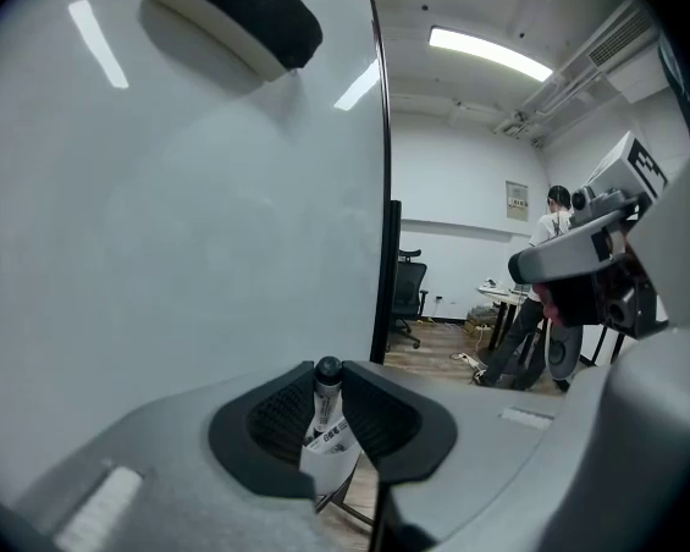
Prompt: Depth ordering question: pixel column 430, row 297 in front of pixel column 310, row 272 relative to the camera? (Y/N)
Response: N.

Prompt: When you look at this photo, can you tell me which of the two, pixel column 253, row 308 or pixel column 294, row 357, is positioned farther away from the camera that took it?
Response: Pixel column 294, row 357.

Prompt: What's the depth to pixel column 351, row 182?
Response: 0.180 meters.

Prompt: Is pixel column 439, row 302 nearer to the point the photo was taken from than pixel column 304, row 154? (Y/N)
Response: N.

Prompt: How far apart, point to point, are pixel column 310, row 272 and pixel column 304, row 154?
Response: 0.094 meters.

